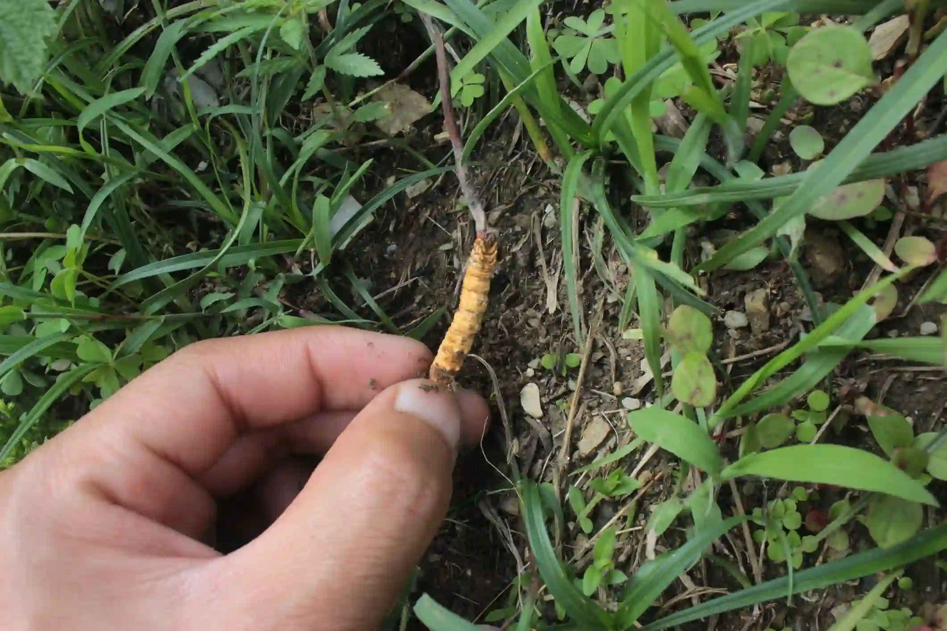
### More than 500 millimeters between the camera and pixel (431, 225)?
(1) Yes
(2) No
(2)

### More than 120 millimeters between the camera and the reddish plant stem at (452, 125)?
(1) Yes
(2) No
(1)

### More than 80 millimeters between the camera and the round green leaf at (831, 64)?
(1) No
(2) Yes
(2)

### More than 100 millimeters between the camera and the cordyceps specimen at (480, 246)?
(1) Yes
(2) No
(1)

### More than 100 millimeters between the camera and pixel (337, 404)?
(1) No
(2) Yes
(2)

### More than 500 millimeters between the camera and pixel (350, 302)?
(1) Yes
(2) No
(2)

